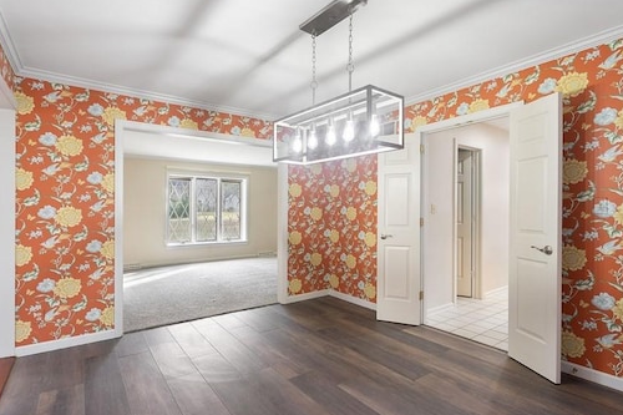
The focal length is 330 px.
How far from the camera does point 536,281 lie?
261 centimetres

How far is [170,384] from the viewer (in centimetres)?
239

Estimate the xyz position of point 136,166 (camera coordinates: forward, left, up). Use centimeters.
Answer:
(718, 377, 88)

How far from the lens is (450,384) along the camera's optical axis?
2.41 metres

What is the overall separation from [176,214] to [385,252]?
221 inches

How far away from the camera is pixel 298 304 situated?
4.39 m

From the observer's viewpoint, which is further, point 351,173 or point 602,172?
point 351,173

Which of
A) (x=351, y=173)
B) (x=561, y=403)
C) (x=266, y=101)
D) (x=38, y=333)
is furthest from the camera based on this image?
(x=351, y=173)

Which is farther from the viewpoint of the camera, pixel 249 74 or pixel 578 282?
pixel 249 74

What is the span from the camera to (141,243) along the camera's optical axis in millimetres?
7200

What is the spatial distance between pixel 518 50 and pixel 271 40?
1.93m

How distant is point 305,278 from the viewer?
466cm

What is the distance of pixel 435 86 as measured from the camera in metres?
3.40

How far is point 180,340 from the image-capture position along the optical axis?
3.18 meters

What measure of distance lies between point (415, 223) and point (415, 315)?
100 cm

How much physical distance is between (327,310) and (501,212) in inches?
124

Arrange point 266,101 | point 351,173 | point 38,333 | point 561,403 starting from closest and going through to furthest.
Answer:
point 561,403
point 38,333
point 266,101
point 351,173

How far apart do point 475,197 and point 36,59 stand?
5.20m

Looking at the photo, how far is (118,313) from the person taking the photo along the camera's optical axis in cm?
331

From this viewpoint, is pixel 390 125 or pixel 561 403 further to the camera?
pixel 390 125

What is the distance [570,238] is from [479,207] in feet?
7.63

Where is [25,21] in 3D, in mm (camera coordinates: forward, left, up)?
(2191, 1877, 1216)

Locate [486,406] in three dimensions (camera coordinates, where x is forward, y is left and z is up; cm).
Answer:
(213, -111, -127)
